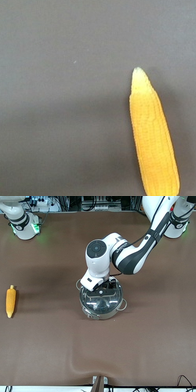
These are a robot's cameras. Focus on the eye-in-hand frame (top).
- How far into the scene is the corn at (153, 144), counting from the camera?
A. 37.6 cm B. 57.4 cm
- A
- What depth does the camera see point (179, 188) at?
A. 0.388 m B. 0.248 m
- A
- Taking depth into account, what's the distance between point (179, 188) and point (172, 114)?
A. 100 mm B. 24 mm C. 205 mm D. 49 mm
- A
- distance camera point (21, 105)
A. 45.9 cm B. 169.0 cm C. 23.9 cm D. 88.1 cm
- A
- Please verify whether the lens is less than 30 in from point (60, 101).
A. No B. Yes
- B
